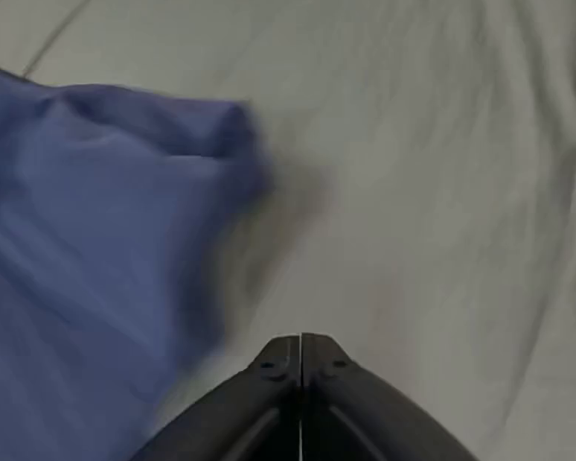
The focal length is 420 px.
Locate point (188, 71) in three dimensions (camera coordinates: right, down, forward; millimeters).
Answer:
(-73, -113, 284)

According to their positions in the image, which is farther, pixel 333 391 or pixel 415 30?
pixel 415 30

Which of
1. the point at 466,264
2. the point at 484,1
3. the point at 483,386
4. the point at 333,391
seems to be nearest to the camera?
the point at 333,391

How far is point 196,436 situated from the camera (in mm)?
71

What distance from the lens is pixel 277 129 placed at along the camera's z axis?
0.239 m

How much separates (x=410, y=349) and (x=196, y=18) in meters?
0.298

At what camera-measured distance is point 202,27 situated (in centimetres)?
30.7

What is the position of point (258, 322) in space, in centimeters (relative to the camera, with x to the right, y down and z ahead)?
(-1.4, 4.3, 19.4)

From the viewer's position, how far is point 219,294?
0.204m

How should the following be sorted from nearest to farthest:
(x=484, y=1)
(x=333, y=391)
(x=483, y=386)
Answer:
(x=333, y=391), (x=483, y=386), (x=484, y=1)

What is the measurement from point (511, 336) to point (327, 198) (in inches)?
4.33

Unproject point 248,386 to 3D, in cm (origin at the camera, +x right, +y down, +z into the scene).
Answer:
(-0.9, 3.4, 8.9)

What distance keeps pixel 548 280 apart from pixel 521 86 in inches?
4.53

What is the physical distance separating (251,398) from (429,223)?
0.447 ft

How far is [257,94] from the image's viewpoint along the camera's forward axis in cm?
25.6

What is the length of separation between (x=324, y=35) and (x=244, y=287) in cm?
17.8

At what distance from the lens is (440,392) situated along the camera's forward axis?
161 millimetres

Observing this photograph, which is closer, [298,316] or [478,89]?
[298,316]

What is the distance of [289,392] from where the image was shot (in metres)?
0.089

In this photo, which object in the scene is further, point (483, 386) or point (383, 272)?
point (383, 272)

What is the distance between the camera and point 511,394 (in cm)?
15.3

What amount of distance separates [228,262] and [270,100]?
0.347 feet

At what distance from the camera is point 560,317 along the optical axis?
158 millimetres
